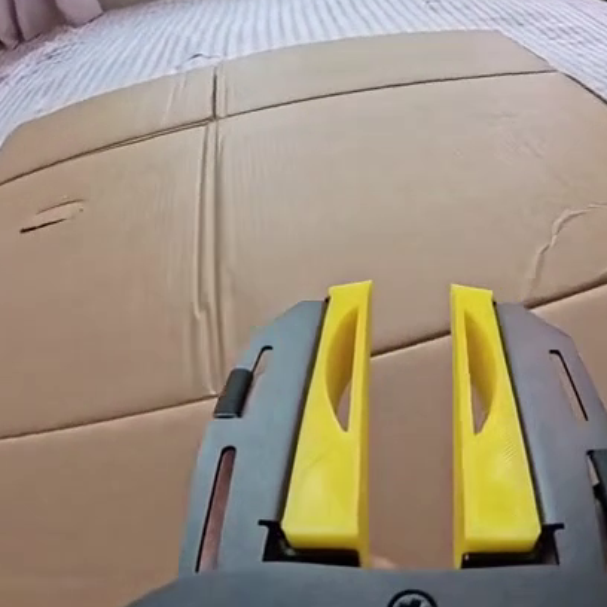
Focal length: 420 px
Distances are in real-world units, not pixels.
distance the spot at column 439, row 265 and the spot at column 387, row 292
Tell me briefly.

Close to 74 mm.

Range to the spot at column 453, row 249? Answer in a sentence.

Its depth is about 481 mm.

I want to know how far the spot at column 329, row 241 is from the camera. Answer in a sentence.

It's 523 mm away.

How far is the spot at column 457, row 97 from where the picture was taken? Answer in a sentence.

The camera is 727 mm from the spot at column 457, row 97.

Depth reading at the spot at column 70, row 11? Answer in a sentence.

The depth is 1698 mm.

Report the depth value at the spot at column 48, row 213. Tell me briefly.

About 686 mm.

